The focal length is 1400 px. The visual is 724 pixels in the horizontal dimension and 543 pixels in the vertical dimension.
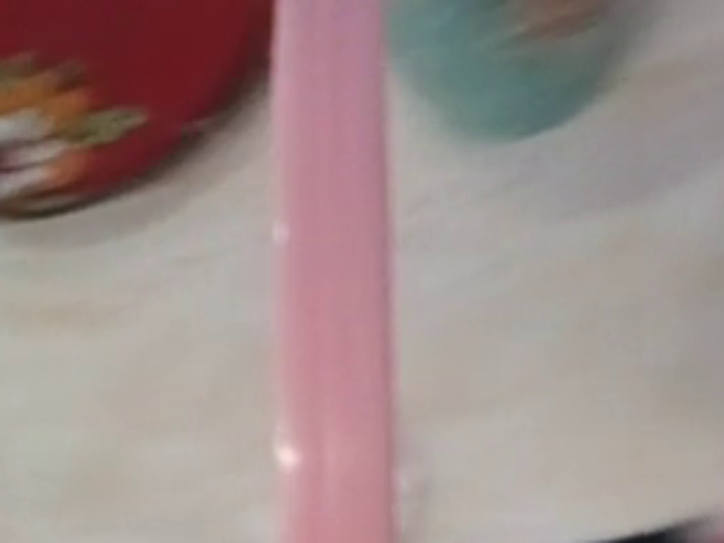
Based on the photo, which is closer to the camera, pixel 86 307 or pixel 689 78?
pixel 689 78

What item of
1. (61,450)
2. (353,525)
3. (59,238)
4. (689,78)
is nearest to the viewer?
(353,525)

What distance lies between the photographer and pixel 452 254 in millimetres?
396

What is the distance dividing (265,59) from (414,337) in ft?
0.38

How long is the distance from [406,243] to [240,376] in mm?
62

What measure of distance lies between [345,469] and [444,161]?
1.005 ft

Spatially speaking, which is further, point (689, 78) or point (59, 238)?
point (59, 238)

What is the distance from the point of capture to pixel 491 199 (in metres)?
0.40

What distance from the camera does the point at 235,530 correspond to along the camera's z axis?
1.271 ft

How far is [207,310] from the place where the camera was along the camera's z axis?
1.390 feet

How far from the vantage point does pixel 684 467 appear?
34.3 centimetres

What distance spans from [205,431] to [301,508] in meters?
0.30

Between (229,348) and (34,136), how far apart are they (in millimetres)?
119

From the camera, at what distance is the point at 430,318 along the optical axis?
0.39 meters

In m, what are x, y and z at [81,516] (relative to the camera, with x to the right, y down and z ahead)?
(-0.083, 0.073, 0.411)

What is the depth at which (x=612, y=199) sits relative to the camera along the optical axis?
383 millimetres

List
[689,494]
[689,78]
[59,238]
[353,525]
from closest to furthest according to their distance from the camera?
[353,525]
[689,494]
[689,78]
[59,238]

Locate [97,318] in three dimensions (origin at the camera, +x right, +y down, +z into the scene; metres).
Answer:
(-0.084, 0.015, 0.440)

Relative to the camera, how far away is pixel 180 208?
0.45 m

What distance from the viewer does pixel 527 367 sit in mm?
372

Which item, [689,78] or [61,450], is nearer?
[689,78]

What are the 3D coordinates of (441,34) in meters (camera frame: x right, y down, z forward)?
(0.020, -0.059, 0.349)

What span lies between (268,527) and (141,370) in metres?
0.07
